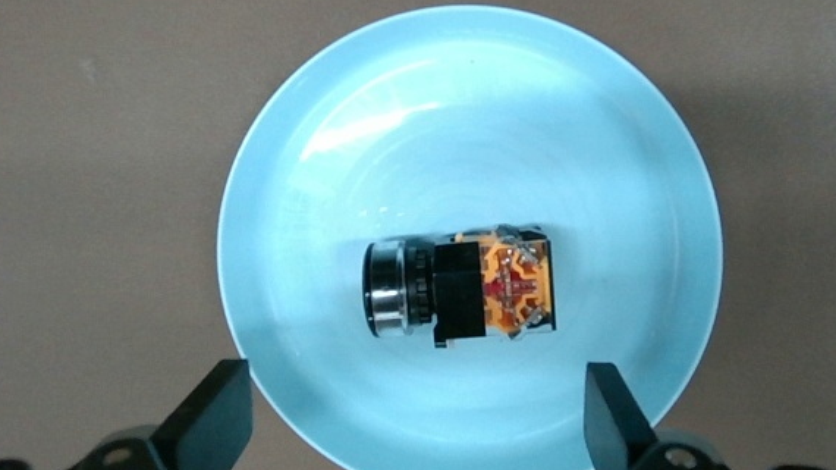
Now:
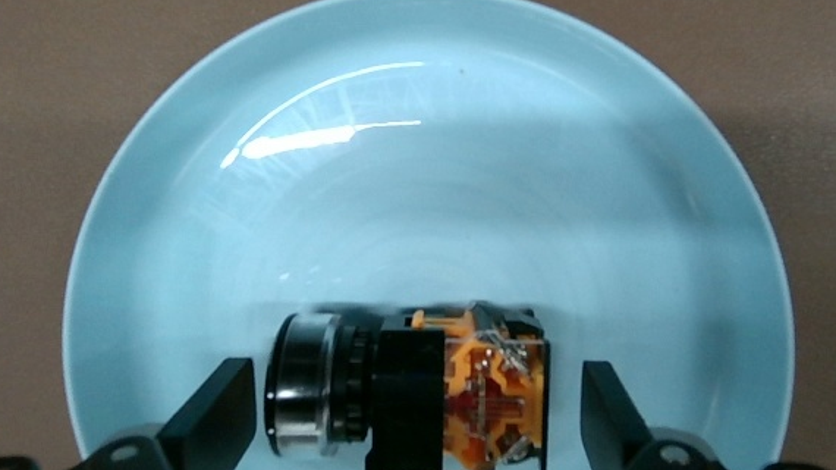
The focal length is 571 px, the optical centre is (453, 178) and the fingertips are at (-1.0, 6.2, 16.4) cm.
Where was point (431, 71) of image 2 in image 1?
[451, 63]
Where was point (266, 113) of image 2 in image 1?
[335, 106]
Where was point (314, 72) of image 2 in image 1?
[368, 73]
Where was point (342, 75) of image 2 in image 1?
[388, 73]
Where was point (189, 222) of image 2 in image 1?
[289, 190]
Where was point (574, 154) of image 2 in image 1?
[559, 113]
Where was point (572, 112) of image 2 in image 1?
[555, 83]
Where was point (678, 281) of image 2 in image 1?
[641, 200]
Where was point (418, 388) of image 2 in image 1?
[464, 280]
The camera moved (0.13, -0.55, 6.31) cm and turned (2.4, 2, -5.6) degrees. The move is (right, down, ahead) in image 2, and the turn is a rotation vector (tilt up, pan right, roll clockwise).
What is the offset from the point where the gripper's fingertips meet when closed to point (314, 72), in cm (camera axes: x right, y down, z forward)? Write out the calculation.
Match in image 1: (368, 73)
Lens distortion: small
With the camera's turn undone = (368, 73) rotated by (-2.4, -2, 5.6) degrees = (358, 88)
Shift in x = 358 - 314 = 44 px
Pixels from centre = 358 - 453 = -95 px
Depth = (focal length * move right - pixels from centre * move ahead) / shift = (571 * 0.13 - (-95) * 6.31) / 44 = (74.23 - (-599.45)) / 44 = 673.68 / 44 = 15.3 cm
Right of the camera = (x - centre x) * depth / focal length = (314 - 453) * 15.3 / 571 = -3.7 cm
Down from the camera = (y - centre y) * depth / focal length = (72 - 178) * 15.3 / 571 = -2.8 cm
From the fingertips = (right, down, depth) - fingertips = (-3.7, -2.8, 15.3) - (-1.0, 6.2, 16.4) = (-2.7, -9.0, -1.1) cm
Between the fingers? no
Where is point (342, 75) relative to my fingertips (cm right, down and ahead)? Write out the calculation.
Match in image 1: (388, 73)
Lens distortion: small
With the camera's turn undone = (388, 73) rotated by (-2.4, -2, 5.6) degrees = (378, 90)
Shift in x = 378 - 342 = 36 px
Pixels from centre = 378 - 453 = -75 px
Depth = (focal length * move right - pixels from centre * move ahead) / shift = (571 * 0.13 - (-75) * 6.31) / 36 = (74.23 - (-473.25)) / 36 = 547.48 / 36 = 15.2 cm
Right of the camera = (x - centre x) * depth / focal length = (342 - 453) * 15.2 / 571 = -3.0 cm
Down from the camera = (y - centre y) * depth / focal length = (75 - 178) * 15.2 / 571 = -2.7 cm
From the fingertips = (right, down, depth) - fingertips = (-3.0, -2.7, 15.2) - (-1.0, 6.2, 16.4) = (-2.0, -8.9, -1.2) cm
Between the fingers? no
